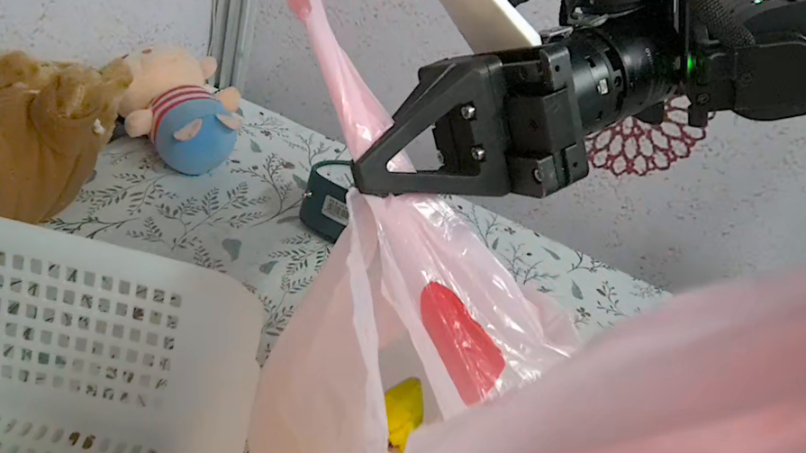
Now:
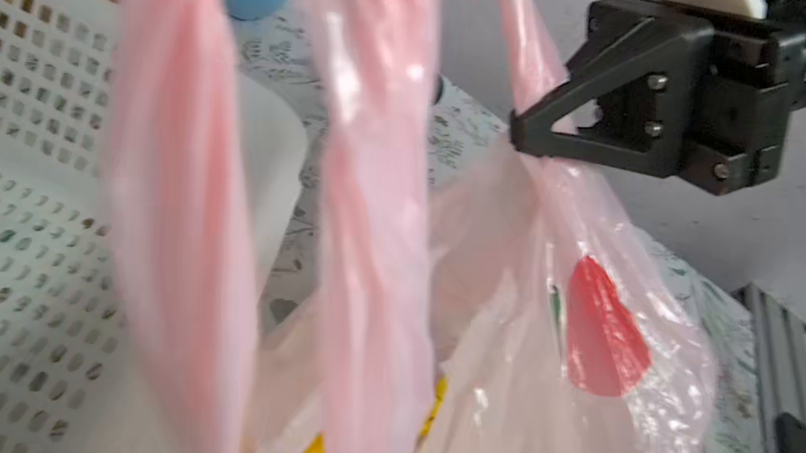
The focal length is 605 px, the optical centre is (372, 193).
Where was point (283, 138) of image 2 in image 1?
[239, 316]
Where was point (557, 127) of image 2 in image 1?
moved
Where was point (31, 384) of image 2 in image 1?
out of view
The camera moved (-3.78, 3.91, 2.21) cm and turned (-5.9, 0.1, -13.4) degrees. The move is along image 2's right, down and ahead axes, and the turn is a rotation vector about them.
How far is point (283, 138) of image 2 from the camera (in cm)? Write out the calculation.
Same point in image 1: (239, 316)
Lens distortion: small, but non-square pixels can throw off triangulation
Depth by eye ≈ 33.2 cm
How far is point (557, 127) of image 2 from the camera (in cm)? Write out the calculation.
Same point in image 1: it moved, so can't triangulate
Depth by eye ≈ 26.0 cm
